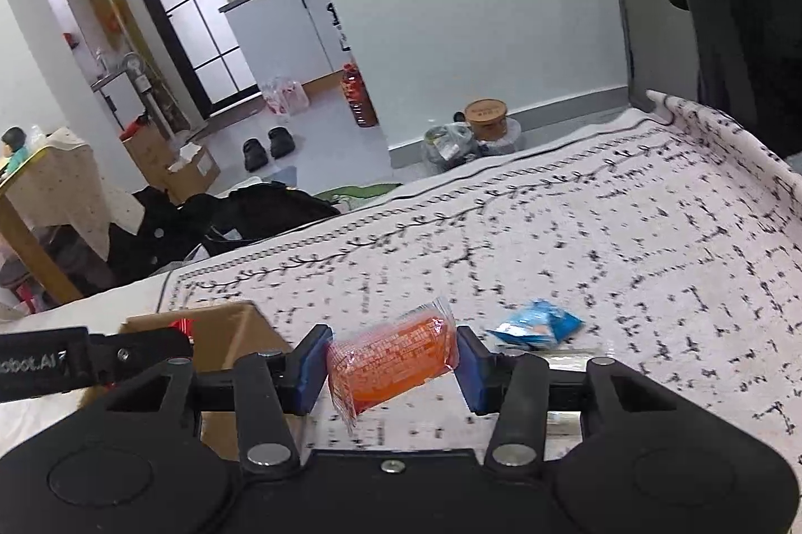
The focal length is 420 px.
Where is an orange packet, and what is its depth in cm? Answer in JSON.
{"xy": [392, 359], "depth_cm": 11.8}
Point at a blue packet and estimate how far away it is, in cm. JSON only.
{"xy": [535, 324], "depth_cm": 26.1}
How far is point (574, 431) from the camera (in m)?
0.220
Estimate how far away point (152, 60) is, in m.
2.677
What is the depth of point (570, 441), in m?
0.217
